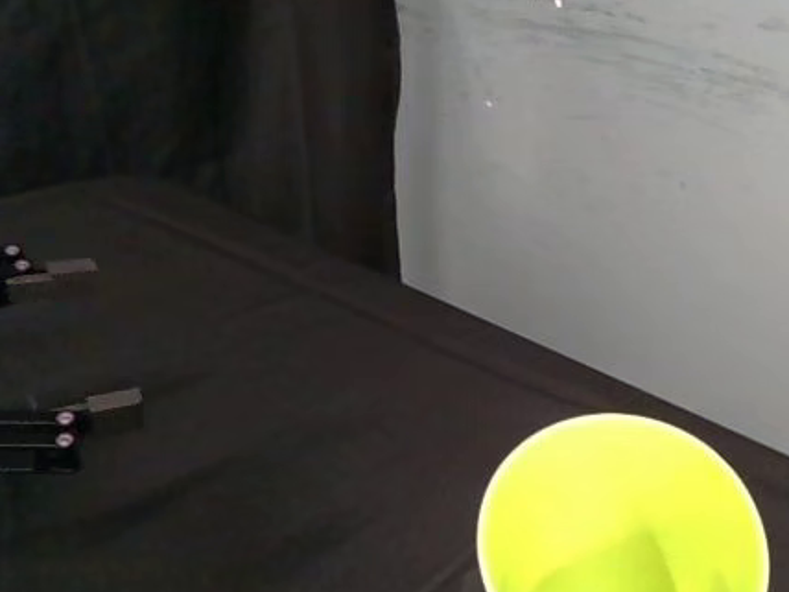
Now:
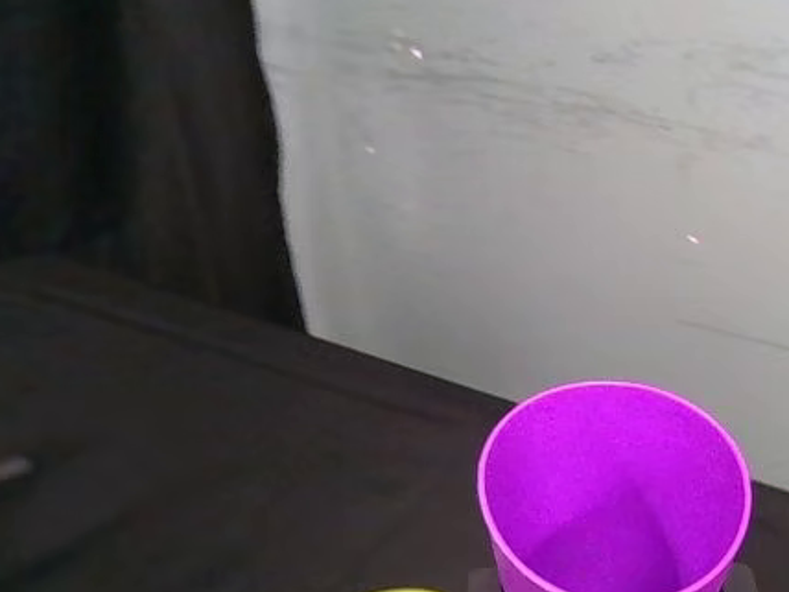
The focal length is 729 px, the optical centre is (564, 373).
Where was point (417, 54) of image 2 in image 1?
[557, 3]
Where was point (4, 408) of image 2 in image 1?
[102, 330]
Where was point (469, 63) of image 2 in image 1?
[615, 18]
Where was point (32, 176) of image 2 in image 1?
[146, 92]
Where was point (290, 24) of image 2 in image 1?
out of view
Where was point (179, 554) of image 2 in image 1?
[281, 516]
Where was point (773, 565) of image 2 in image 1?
out of view
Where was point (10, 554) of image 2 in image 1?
[102, 491]
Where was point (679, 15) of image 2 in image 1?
out of view
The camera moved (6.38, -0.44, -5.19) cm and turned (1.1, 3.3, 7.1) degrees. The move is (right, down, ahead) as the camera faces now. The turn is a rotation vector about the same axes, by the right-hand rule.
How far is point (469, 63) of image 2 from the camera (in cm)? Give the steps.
Same point in image 1: (615, 18)
Lens distortion: small
Corrected for the turn = (615, 18) rotated by (-1.1, -3.3, -7.1) degrees = (530, 34)
Shift in x = 530 − 469 = 61 px
Pixels from centre = 530 − 564 = -34 px
Depth = (focal length × move right − pixels from centre × move ahead) / shift = (729 × 6.38 − (-34) × (-5.19)) / 61 = (4651.02 − 176.46) / 61 = 4474.56 / 61 = 73.4 cm
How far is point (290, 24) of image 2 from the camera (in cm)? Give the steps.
Same point in image 1: out of view, so can't triangulate
Depth ≈ 81.5 cm
